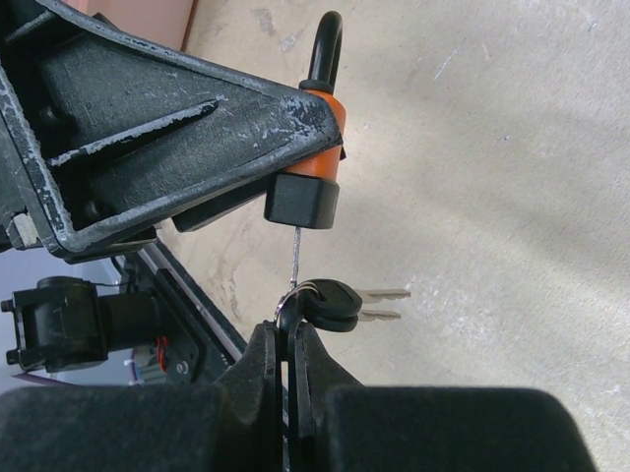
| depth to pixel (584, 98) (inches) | 8 |
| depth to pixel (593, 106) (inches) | 8 |
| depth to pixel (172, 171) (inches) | 5 |
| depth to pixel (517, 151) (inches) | 9 |
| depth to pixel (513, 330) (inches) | 9 |
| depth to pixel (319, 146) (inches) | 5 |
